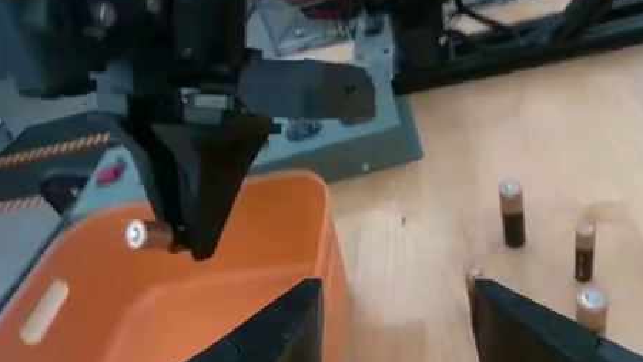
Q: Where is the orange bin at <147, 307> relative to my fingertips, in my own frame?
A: Left 7.1in, down 5.2in, forward 8.5in
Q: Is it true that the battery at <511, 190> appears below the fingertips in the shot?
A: No
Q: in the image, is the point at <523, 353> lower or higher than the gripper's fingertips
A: Lower
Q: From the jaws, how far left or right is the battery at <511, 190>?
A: Right 3.0in
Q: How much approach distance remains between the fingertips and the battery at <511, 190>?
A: About 6.7in
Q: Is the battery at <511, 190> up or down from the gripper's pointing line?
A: Down
